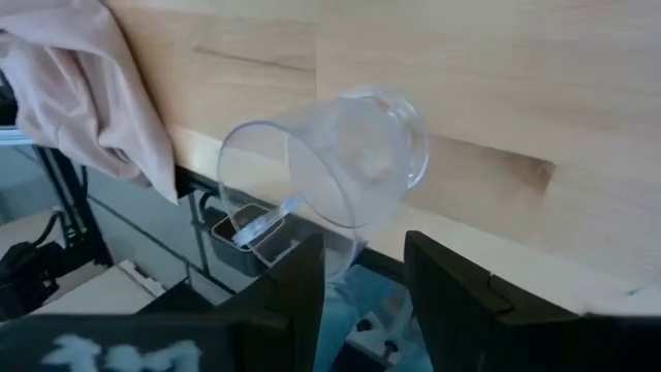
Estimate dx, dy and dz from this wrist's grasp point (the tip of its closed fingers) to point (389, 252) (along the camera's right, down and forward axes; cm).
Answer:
(2.9, 2.5, 11.8)

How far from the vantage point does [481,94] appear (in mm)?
156

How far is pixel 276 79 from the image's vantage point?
218 mm

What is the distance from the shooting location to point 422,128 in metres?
0.179

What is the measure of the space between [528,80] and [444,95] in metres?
0.036

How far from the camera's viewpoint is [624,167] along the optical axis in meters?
0.138

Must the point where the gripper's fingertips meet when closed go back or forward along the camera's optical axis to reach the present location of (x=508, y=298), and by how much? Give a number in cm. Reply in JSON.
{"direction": "back", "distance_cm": 4.6}

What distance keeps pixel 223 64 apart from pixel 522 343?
24.4 cm

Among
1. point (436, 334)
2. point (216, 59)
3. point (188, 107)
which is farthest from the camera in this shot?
point (188, 107)

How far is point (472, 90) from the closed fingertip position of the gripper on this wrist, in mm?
98

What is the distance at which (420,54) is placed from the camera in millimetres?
163

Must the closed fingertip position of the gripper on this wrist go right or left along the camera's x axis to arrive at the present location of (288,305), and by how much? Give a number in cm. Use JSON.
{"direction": "left", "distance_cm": 1.8}

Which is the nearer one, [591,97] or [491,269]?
[591,97]

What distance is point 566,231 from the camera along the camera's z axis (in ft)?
0.528

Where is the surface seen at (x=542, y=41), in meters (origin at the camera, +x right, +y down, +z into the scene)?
(0.086, -0.059, 0.135)

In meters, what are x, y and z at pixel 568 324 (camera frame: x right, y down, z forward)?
(0.029, 0.017, 0.041)

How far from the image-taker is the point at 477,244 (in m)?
0.190

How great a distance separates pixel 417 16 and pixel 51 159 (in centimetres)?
59.2

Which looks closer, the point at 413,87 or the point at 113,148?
the point at 413,87

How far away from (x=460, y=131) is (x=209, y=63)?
186 mm

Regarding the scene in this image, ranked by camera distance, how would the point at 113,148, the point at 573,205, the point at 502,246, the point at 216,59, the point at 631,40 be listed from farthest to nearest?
the point at 113,148 > the point at 216,59 > the point at 502,246 > the point at 573,205 > the point at 631,40

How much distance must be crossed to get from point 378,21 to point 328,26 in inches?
1.18

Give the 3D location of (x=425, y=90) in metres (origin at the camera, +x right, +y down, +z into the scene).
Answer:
(0.047, -0.049, 0.169)

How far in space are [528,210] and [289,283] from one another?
0.145m

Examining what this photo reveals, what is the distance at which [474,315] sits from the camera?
63 mm

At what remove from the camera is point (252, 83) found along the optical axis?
0.761 ft

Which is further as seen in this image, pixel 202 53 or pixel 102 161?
pixel 102 161
